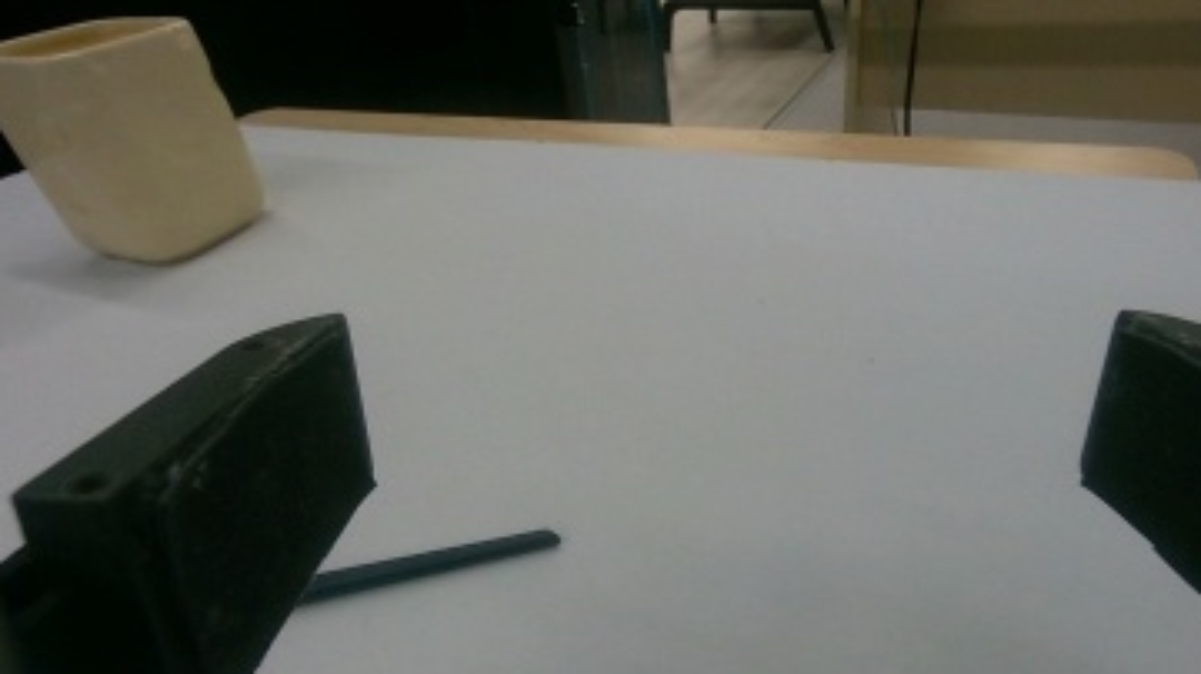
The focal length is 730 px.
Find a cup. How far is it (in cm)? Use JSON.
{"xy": [98, 88], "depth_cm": 34.2}
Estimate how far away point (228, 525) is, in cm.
6.3
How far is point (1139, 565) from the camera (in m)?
0.185
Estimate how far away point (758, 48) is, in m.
3.439
